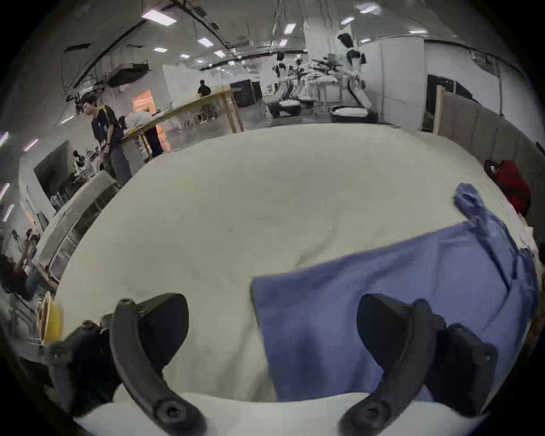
What distance separates the point at <389, 239> from the point at <312, 147>?
Options: 9 inches | 14 inches
=> 14 inches
Find the distance between the point at <405, 138> and the camera.
Options: 13 inches | 19 inches | 5 inches | 8 inches
=> 19 inches
The point at <350, 272> — depth?
Options: 2 inches | 10 inches | 4 inches | 6 inches
=> 6 inches
Let me know how far beyond the point at <165, 164> the point at <194, 105> sits along the viewing direction.
Options: 22 inches | 11 inches | 6 inches
=> 22 inches
distance camera the point at <389, 239>
Options: 7 inches | 4 inches
=> 7 inches
From where the camera sits, does the point at <391, 230> lie nearer than the point at <312, 147>?
Options: Yes | No
=> Yes
